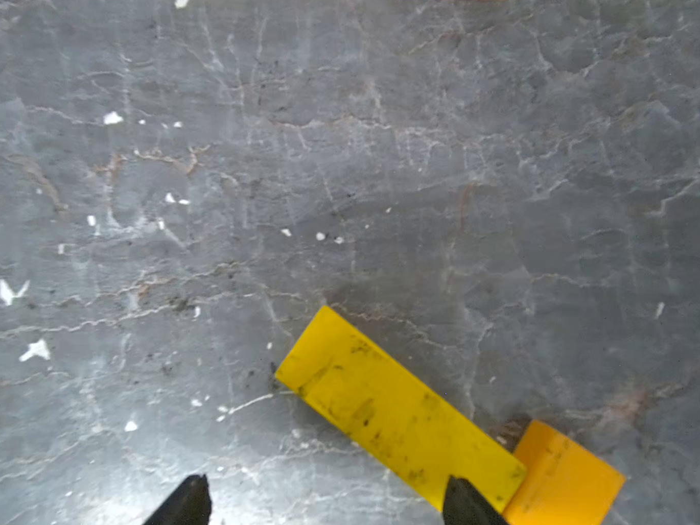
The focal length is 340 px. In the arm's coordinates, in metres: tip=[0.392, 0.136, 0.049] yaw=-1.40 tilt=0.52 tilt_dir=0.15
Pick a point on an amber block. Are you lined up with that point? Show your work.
Amber block: pixel (559, 495)
Going straight down, the gripper lands at: (332, 441)
Error right in the image ≈ 0.079 m
Error up in the image ≈ -0.012 m
Image right, in the arm's axes = (cos(yaw), sin(yaw)) = (cos(-1.40), sin(-1.40)) = (0.170, -0.985)
Image up, in the arm's axes = (-sin(yaw), cos(yaw)) = (0.985, 0.170)
Move = error right × image right + error up × image up = 0.079 × (0.170, -0.985) + (-0.012) × (0.985, 0.170) = (0.002, -0.080) m
Goal = tip + move = (0.392, 0.136) + (0.002, -0.080) = (0.394, 0.056) m
Distance to move = √(0.002² + (-0.080)²) = 0.080 m
Lined up (within 0.02 m)? 0.080 ≥ 0.02, so no
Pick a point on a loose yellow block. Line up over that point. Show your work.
Loose yellow block: pixel (395, 414)
Going straight down, the gripper lands at: (332, 441)
Error right in the image ≈ 0.022 m
Error up in the image ≈ 0.014 m
Image right, in the arm's axes = (cos(yaw), sin(yaw)) = (cos(-1.40), sin(-1.40)) = (0.170, -0.985)
Image up, in the arm's axes = (-sin(yaw), cos(yaw)) = (0.985, 0.170)
Move = error right × image right + error up × image up = 0.022 × (0.170, -0.985) + 0.014 × (0.985, 0.170) = (0.018, -0.019) m
Goal = tip + move = (0.392, 0.136) + (0.018, -0.019) = (0.410, 0.117) m
Distance to move = √(0.018² + (-0.019)²) = 0.026 m
Lined up before moving (within 0.02 m)? 0.026 ≥ 0.02, so no
